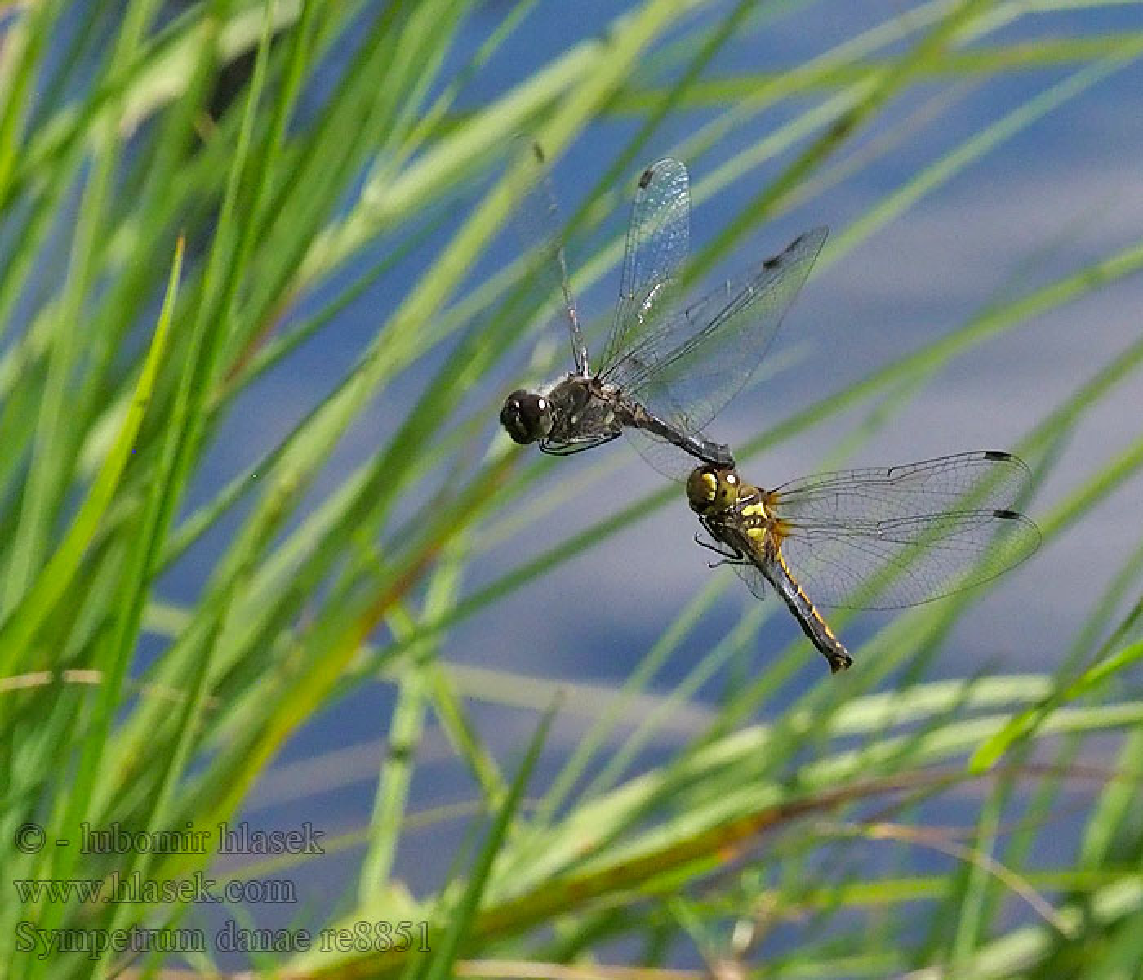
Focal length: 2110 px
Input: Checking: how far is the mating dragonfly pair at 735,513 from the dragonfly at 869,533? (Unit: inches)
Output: 0.7 in
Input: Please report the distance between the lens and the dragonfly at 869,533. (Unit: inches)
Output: 7.8 in
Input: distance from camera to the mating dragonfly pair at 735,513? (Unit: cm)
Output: 18.6 cm
